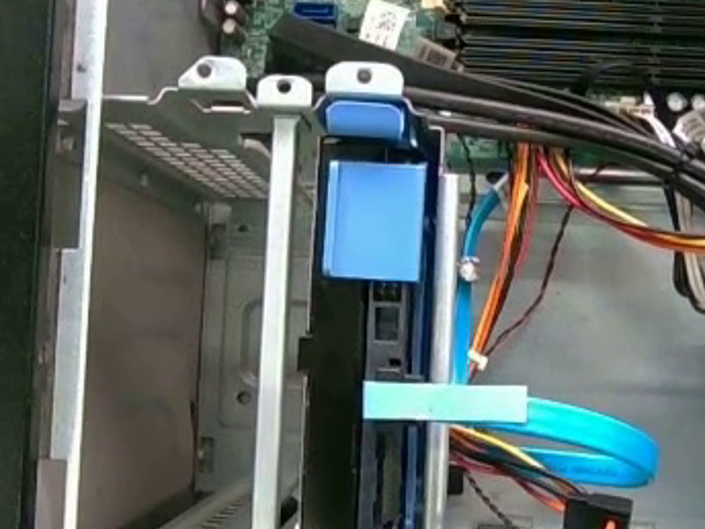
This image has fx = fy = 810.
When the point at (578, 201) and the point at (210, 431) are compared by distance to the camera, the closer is the point at (578, 201).
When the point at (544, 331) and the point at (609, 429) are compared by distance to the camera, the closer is the point at (609, 429).
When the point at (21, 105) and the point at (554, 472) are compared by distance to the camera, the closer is the point at (21, 105).
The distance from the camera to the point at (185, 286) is 12.5 inches.
